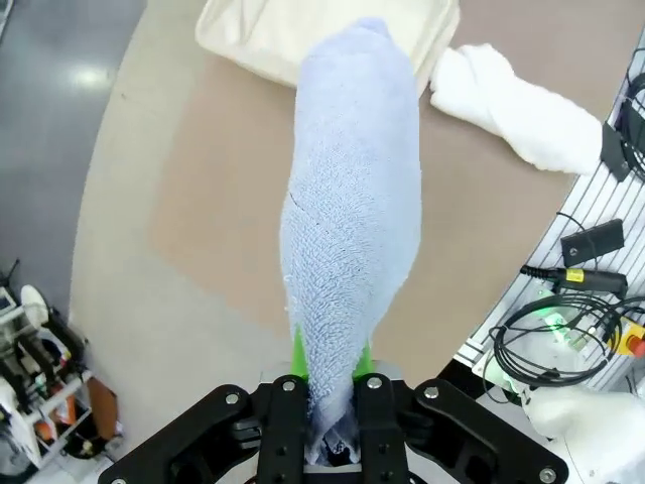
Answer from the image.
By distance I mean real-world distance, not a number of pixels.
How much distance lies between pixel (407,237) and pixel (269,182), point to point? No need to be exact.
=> That's roughly 17 inches.
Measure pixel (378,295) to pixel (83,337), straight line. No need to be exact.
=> Around 105 inches, point to point.
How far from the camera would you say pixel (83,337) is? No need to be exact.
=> Approximately 84 inches.
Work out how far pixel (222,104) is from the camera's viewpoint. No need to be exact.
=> Estimated at 21 inches.
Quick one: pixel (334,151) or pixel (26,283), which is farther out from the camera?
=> The more distant is pixel (26,283).
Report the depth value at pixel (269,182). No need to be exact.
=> 22 inches, roughly.
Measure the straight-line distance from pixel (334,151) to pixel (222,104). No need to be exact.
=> 18 inches
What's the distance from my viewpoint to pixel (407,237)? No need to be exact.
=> 6 inches, roughly.
